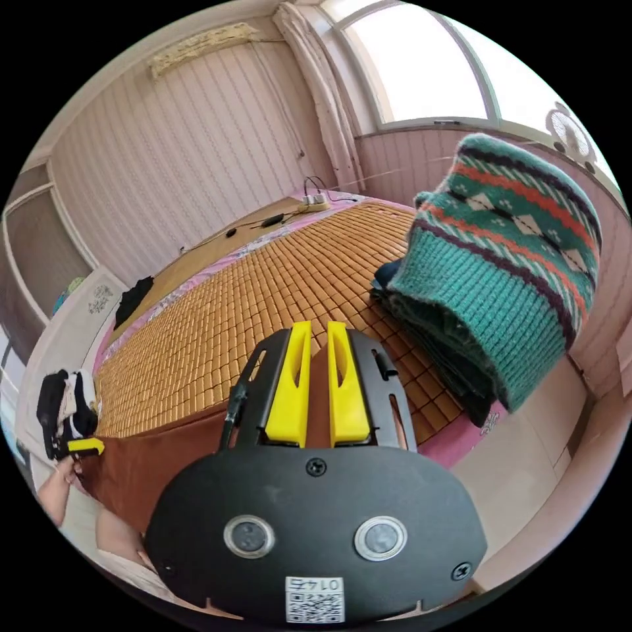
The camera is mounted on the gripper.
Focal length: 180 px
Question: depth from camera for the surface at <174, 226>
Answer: 1169 mm

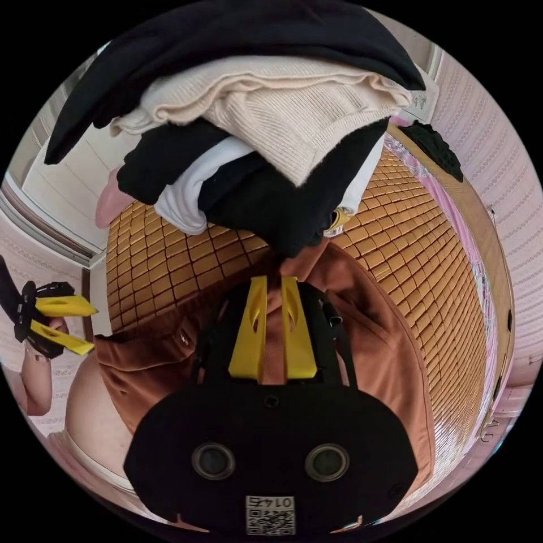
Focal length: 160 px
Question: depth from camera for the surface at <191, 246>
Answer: 223 mm

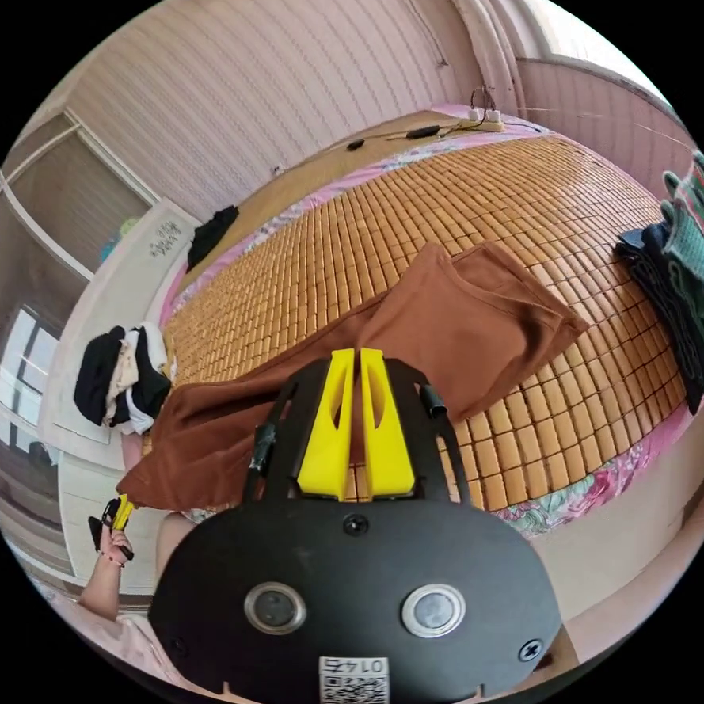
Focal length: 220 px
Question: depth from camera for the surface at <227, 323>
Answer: 528 mm

